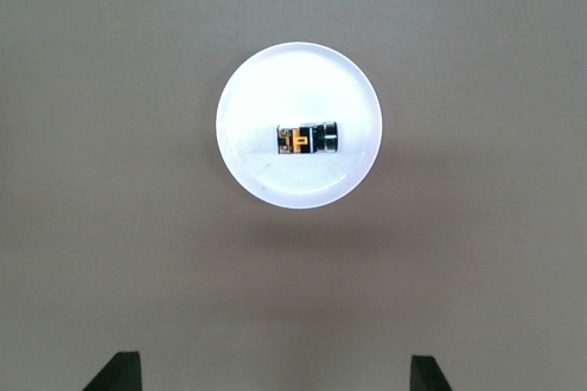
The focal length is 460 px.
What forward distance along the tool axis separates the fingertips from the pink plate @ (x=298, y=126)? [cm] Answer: 36.9 cm
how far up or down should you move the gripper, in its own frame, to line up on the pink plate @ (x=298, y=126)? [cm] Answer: 10.1 cm up
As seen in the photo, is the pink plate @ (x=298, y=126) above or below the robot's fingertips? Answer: Above
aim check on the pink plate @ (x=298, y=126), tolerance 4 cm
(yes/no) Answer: No
